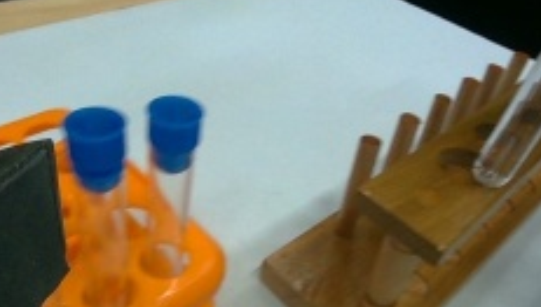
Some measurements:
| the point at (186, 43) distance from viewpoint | 41.2 cm. |
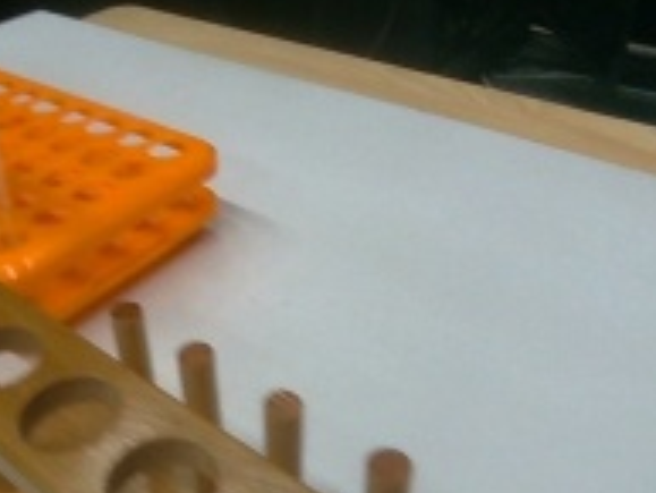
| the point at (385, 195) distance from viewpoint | 39.3 cm. |
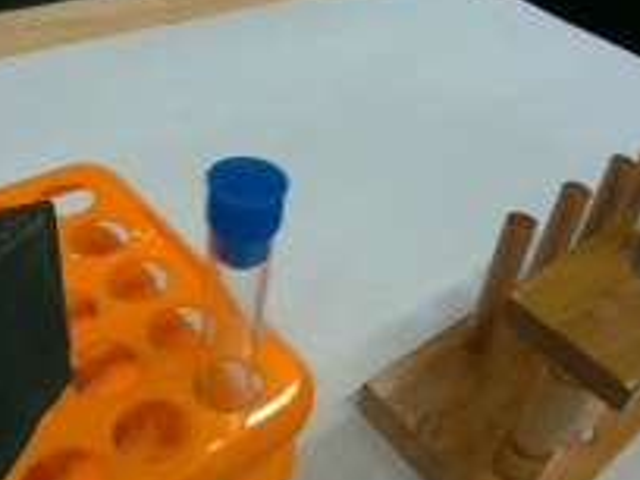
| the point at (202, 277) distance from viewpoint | 20.4 cm. |
